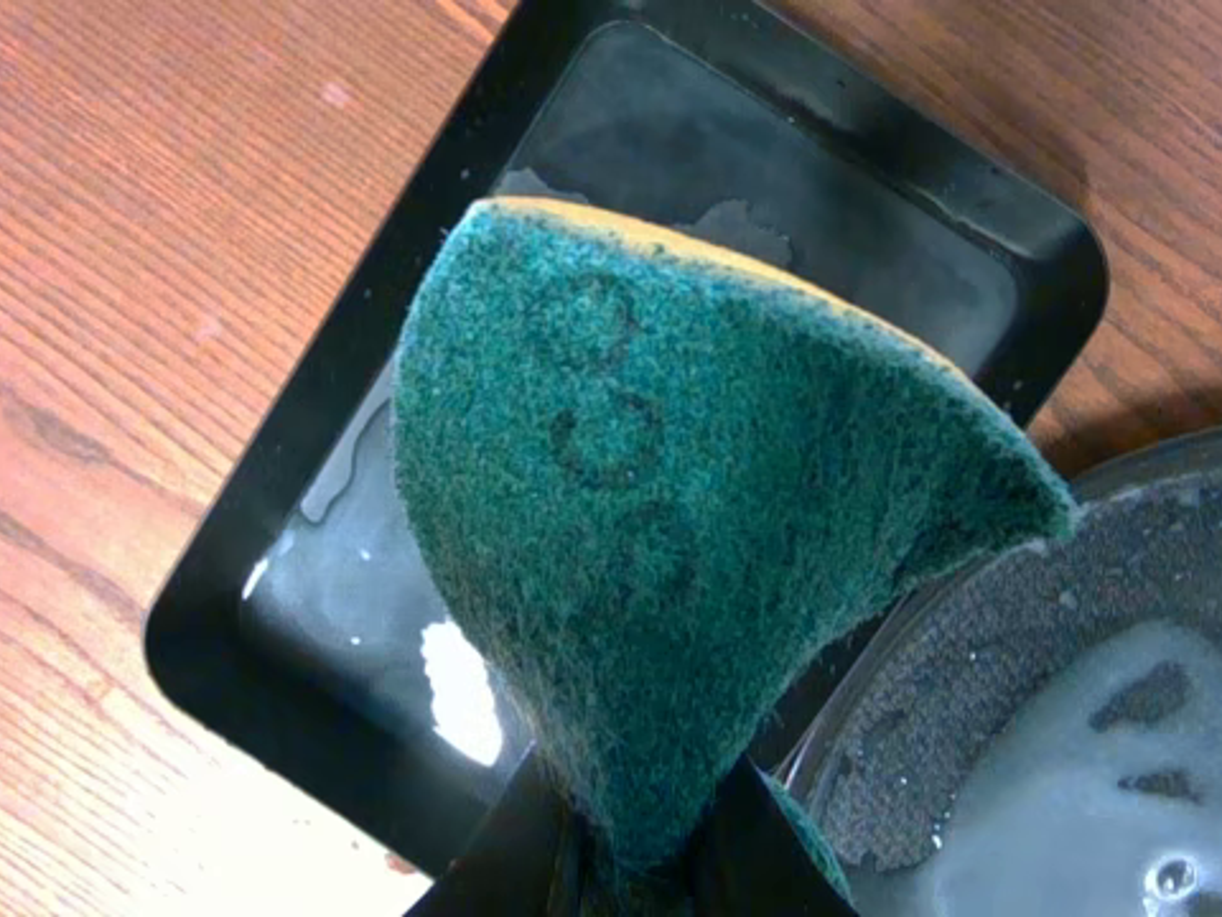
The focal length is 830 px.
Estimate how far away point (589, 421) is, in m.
0.067
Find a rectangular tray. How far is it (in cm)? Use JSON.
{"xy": [665, 110], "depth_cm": 27.2}
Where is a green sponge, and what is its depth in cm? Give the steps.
Pixel: (706, 459)
Edges: (459, 625), (846, 306)
Span in pixels = sqrt((846 - 459)**2 + (625 - 306)**2) = 502 px
Real span ~ 4.4 cm
Distance = focal length * real span / span in pixels = 830 * 4.4 / 502 = 7.3 cm
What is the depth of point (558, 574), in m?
0.069
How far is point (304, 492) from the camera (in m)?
0.286
